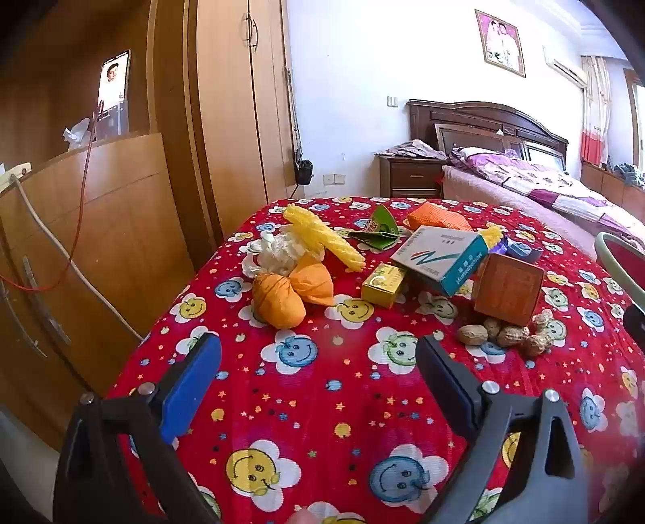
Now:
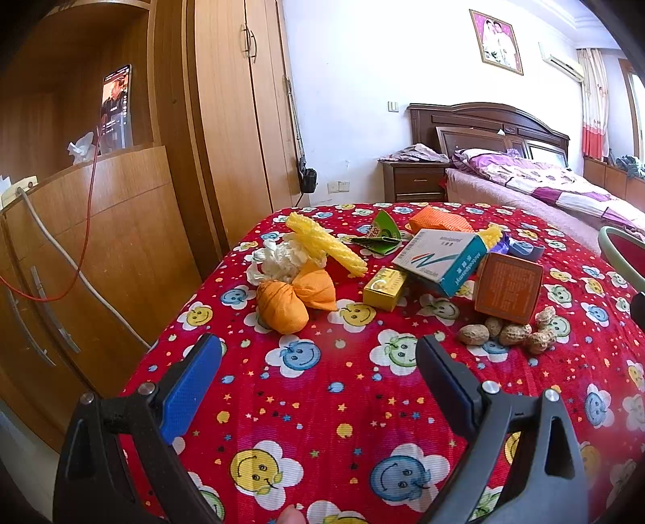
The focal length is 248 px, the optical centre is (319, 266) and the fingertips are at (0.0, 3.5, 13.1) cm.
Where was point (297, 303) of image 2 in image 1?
[294, 297]
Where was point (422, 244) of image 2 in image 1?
[422, 241]
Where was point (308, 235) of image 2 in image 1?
[306, 227]
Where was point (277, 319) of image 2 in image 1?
[274, 314]
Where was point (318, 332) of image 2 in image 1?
[315, 328]
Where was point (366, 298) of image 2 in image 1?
[364, 294]
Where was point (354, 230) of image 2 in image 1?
[351, 224]
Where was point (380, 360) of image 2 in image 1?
[379, 358]
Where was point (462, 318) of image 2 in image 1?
[461, 318]
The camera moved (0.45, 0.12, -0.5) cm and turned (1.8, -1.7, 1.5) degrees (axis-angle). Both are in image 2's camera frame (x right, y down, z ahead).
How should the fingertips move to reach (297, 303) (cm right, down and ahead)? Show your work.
Same point in image 1: (294, 297)
Lens distortion: small
Without the rotation = (294, 297) rotated by (-1.8, 1.7, -1.5) degrees = (302, 305)
Shift in x = 302 - 297 = 5 px, too small to triangulate
Depth by eye ~ 18.7 cm
Right of the camera = (x - centre x) * depth / focal length = (297 - 319) * 18.7 / 248 = -1.7 cm
Down from the camera = (y - centre y) * depth / focal length = (303 - 266) * 18.7 / 248 = 2.8 cm
Offset = (right, down, depth) - fingertips = (-1.7, 2.8, 18.7) - (0.0, 3.5, 13.1) = (-1.7, -0.7, 5.6) cm
Between the fingers? no
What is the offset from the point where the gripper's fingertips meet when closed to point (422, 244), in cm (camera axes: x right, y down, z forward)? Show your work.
Same point in image 1: (422, 241)
Lens distortion: small
Without the rotation = (422, 241) rotated by (-1.8, 1.7, -1.5) degrees = (430, 246)
Shift in x = 430 - 422 = 8 px, too small to triangulate
Depth by eye ~ 21.0 cm
Right of the camera ~ 9.3 cm
Down from the camera ~ -2.0 cm
Offset = (right, down, depth) - fingertips = (9.3, -2.0, 21.0) - (0.0, 3.5, 13.1) = (9.3, -5.5, 7.9) cm
Between the fingers? no
